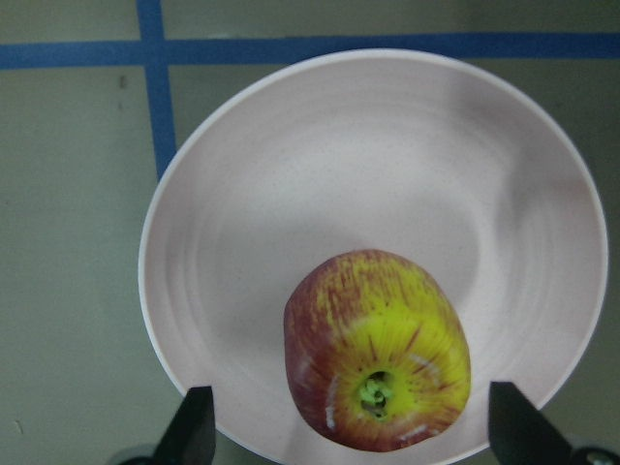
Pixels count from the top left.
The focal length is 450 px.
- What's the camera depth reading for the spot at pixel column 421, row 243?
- 208 millimetres
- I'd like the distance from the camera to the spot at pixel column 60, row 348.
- 233 millimetres
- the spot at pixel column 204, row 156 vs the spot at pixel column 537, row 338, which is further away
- The spot at pixel column 537, row 338
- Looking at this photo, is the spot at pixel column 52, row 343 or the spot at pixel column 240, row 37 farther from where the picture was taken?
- The spot at pixel column 52, row 343
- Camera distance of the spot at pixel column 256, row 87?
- 165 millimetres
